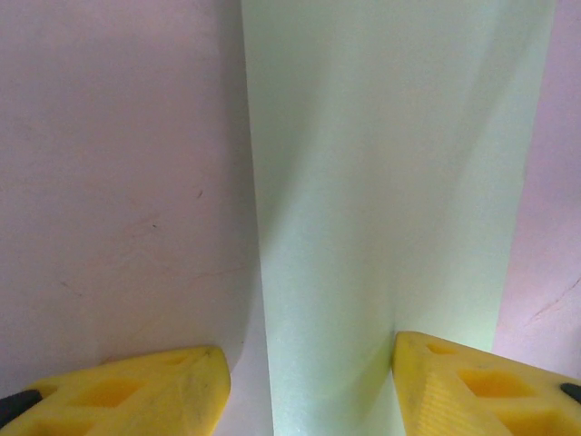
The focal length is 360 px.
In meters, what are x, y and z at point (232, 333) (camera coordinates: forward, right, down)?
(0.088, -0.014, 0.029)

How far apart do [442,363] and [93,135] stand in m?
0.080

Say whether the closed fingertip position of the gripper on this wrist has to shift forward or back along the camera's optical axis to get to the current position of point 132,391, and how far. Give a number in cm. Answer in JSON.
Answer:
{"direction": "back", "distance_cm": 2.5}

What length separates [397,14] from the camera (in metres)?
0.078

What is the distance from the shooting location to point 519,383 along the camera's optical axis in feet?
0.216

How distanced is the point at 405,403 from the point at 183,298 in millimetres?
59

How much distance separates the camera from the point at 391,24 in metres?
0.078

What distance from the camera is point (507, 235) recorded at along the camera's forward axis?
116mm

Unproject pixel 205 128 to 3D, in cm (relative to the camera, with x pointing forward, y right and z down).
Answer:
(7.2, -1.7, -1.8)

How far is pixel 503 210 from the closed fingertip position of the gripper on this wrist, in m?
0.077

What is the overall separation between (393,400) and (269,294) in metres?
0.053

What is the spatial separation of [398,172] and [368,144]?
1.2 cm

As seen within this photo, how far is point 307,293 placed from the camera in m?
0.085

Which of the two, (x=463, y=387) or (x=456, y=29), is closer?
(x=463, y=387)

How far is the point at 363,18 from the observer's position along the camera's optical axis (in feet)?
0.247

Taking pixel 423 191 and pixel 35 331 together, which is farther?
pixel 423 191

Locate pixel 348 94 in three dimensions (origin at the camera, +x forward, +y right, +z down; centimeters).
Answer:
(7.8, 1.2, -2.7)

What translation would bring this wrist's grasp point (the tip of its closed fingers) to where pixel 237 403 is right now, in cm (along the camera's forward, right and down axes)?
(0.2, -1.6, 1.5)

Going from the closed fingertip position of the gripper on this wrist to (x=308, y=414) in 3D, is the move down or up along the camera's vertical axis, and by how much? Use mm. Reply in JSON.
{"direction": "down", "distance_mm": 18}

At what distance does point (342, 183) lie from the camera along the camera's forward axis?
8.2 centimetres

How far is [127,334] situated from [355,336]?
0.179ft

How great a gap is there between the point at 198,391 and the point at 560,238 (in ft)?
0.437

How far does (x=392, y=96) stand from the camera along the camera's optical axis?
83mm

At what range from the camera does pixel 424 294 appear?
0.104 metres

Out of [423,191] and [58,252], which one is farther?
[423,191]
